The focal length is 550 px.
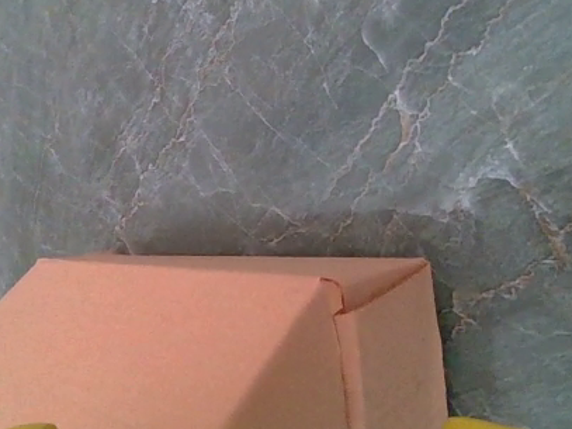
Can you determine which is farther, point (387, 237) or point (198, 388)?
point (387, 237)

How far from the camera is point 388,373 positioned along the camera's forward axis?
131 mm

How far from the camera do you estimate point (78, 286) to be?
0.551ft

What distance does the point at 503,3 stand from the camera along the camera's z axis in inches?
5.28

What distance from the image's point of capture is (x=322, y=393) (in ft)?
0.388

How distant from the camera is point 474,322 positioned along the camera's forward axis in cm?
15.2

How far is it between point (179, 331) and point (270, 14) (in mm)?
103

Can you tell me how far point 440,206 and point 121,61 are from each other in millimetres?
139

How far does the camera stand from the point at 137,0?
206mm

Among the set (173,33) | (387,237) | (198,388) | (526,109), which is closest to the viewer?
(198,388)

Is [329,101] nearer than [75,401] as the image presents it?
No

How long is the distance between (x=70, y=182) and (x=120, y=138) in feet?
0.150

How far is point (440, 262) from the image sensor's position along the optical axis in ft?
0.507

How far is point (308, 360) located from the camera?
0.115 m

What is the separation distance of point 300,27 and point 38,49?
14.7cm

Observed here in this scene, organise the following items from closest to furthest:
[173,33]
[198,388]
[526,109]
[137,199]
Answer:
1. [198,388]
2. [526,109]
3. [173,33]
4. [137,199]

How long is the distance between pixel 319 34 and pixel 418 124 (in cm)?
4.0

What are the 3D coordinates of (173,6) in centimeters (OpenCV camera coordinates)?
(-4.0, -7.4, 19.6)

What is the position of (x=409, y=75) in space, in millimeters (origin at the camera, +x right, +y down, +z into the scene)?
(33, -37, 150)

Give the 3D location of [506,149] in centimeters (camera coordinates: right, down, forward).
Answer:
(5.4, -1.6, 14.0)

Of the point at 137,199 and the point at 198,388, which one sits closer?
the point at 198,388

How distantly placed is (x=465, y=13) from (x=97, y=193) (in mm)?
170

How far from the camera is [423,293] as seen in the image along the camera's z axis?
0.476 ft
